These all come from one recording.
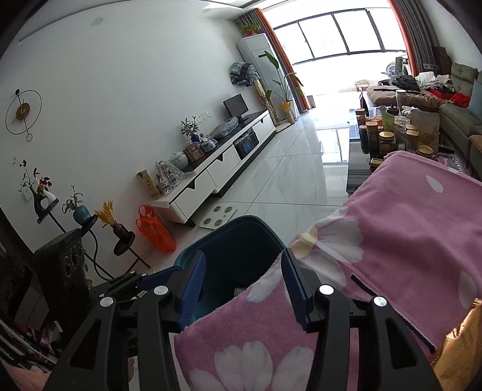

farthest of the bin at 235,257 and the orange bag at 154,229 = orange bag
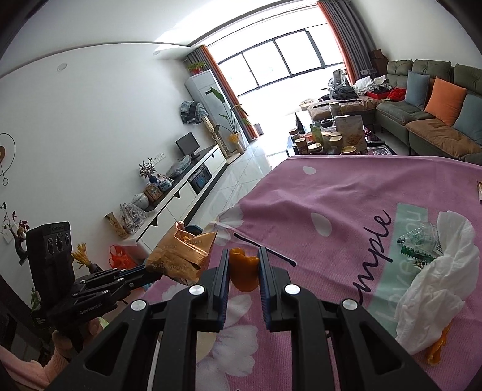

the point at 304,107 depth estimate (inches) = 145.3
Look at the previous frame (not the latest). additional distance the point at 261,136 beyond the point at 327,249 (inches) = 84.0
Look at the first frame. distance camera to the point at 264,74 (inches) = 98.5
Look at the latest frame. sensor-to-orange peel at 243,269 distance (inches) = 4.3
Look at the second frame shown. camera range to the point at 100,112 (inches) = 58.2
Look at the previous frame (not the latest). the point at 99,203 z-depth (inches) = 47.1
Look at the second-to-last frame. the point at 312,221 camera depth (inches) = 43.4
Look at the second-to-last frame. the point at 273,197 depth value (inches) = 57.7
